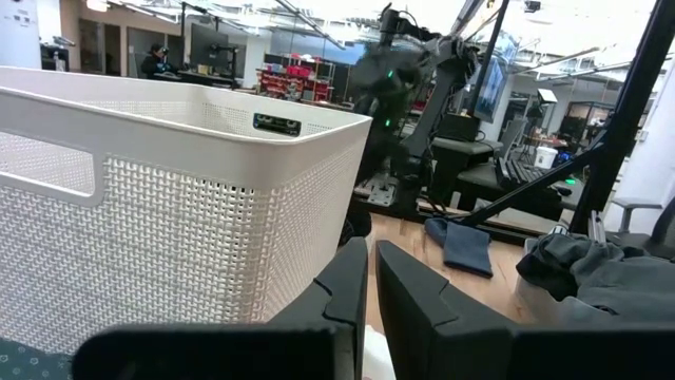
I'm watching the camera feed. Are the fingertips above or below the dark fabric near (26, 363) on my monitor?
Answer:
Above.
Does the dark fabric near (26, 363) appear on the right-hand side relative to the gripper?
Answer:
No.
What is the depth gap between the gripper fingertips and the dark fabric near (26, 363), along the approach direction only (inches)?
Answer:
Roughly 3.2 in.
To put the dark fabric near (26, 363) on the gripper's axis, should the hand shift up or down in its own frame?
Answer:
Down.
